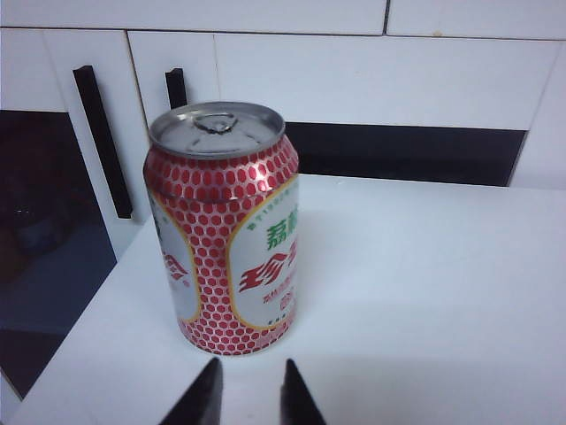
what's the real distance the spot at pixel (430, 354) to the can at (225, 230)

0.13 m

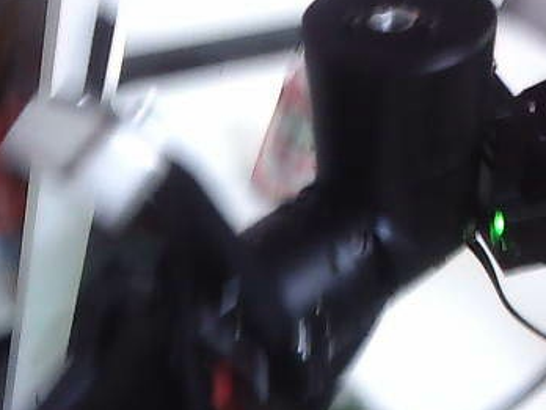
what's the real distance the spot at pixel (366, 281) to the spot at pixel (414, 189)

0.04 m

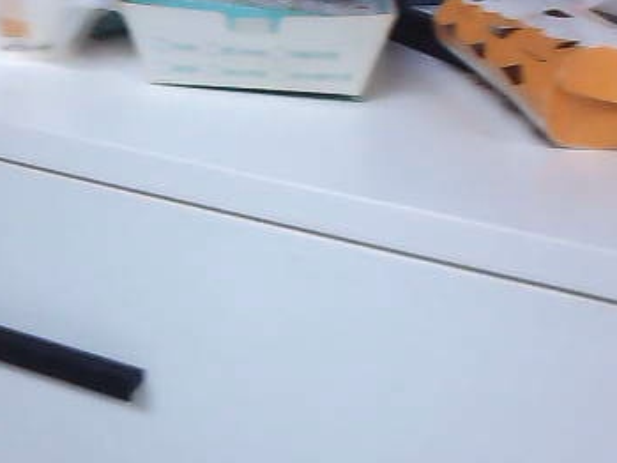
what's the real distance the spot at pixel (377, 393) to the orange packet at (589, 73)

0.15 m

